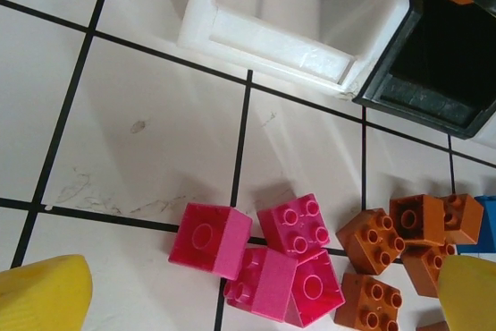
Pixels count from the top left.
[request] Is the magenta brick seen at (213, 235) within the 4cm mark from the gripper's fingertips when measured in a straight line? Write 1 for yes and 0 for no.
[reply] 0
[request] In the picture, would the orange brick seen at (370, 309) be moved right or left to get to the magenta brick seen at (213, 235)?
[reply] Left
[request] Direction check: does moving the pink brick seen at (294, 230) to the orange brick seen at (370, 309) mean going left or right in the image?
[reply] Right
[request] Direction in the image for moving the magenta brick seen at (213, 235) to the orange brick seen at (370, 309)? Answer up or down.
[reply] Down
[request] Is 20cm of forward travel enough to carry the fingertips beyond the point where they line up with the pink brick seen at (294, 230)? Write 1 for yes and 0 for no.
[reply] 1
